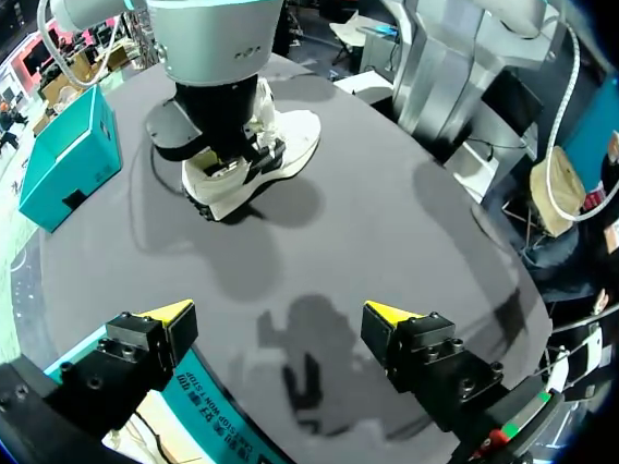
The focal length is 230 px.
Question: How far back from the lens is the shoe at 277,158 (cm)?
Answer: Around 36.7 cm.

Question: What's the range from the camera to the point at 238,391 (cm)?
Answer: Around 26.7 cm.

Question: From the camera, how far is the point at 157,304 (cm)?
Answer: Around 30.5 cm.

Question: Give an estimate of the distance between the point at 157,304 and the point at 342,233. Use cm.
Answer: Around 33.1 cm.

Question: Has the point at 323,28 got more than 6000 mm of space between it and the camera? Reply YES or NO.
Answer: NO.

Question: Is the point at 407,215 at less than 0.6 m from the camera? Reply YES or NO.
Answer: YES.

